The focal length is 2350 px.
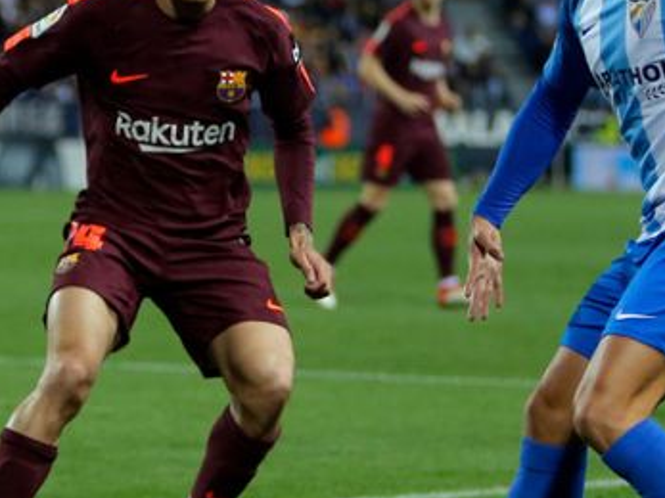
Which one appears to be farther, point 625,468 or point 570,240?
point 570,240

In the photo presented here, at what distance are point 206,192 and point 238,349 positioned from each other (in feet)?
1.65

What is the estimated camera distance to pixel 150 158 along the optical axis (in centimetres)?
701

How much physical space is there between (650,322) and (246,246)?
6.10 ft

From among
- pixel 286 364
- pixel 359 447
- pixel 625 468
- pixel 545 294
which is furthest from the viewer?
pixel 545 294

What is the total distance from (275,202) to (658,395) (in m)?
28.0

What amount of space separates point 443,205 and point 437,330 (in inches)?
106

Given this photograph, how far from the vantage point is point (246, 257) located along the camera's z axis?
282 inches

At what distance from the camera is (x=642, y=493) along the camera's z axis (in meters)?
5.71

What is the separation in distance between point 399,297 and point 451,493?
956 centimetres

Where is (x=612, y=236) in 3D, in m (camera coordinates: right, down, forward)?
(3.19, -0.14, 26.84)

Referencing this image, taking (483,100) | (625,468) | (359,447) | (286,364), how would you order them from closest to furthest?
(625,468) < (286,364) < (359,447) < (483,100)

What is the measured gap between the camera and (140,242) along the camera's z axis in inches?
273

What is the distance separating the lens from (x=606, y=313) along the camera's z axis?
6070mm

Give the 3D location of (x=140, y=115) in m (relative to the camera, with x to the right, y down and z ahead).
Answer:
(-0.57, -0.39, 6.97)

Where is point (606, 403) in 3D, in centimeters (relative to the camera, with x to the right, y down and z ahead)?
(66, 37, 569)

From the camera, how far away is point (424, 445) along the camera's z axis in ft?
34.3

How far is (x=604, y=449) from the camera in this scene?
5.67 metres

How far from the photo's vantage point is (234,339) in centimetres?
694

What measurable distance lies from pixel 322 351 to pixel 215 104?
7.73m

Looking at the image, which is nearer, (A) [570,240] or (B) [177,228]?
(B) [177,228]

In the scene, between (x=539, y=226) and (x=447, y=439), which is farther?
(x=539, y=226)

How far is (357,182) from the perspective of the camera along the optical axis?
38.9m
